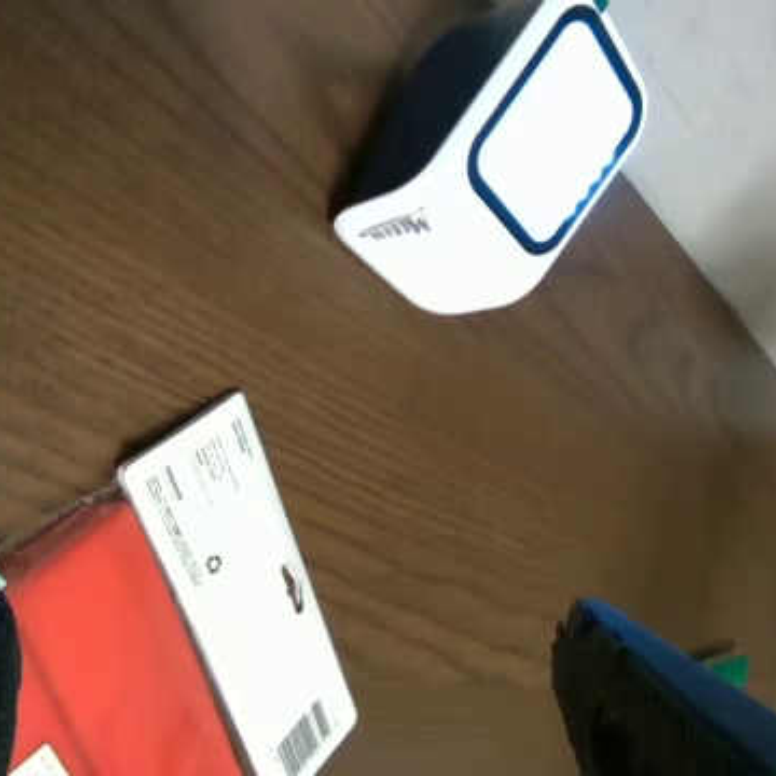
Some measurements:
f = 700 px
[request] How much approach distance remains between the fingertips and the barcode @ (305, 740)? [cm] Tell me briefly.
[reply] Around 14.8cm to go.
[request] The barcode @ (305, 740) - up or down from the gripper axis in the wrist image? Tell me briefly.
[reply] Nudge it down.
[request] Give me the side offset to the barcode @ (305, 740), measured from the fingertips. [cm] Tell me briefly.
[reply] Looks like 0.8cm to the right.
